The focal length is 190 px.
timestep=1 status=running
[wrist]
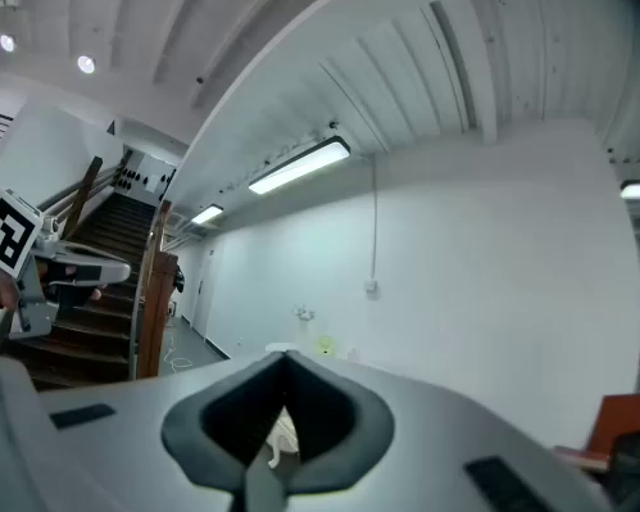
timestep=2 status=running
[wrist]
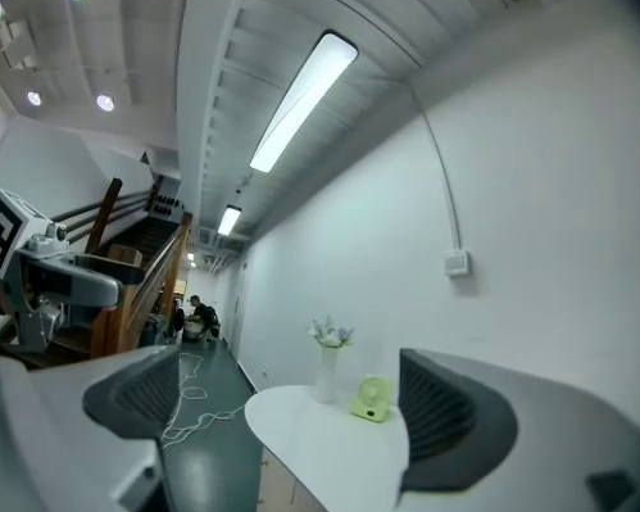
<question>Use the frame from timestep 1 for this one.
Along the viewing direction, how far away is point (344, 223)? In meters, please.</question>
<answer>Roughly 1.91 m from the viewpoint.</answer>
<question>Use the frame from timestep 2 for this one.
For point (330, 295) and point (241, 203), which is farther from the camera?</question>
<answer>I'd go with point (241, 203).</answer>
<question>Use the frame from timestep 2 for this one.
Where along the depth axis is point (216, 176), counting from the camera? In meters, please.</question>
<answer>I'd say 2.13 m.</answer>
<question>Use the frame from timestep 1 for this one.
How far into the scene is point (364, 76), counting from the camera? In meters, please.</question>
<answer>Somewhere near 1.07 m.</answer>
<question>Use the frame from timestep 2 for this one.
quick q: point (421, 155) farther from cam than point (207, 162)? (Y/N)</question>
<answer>N</answer>
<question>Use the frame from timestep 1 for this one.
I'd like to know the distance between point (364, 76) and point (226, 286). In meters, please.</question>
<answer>About 3.27 m, straight-line.</answer>
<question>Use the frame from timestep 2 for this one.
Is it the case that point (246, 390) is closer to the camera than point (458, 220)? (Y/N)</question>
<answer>N</answer>
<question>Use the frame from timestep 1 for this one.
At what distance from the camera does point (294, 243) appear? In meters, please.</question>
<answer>It's about 2.27 m away.</answer>
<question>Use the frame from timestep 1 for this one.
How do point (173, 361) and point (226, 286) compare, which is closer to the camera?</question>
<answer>Point (173, 361) is closest.</answer>
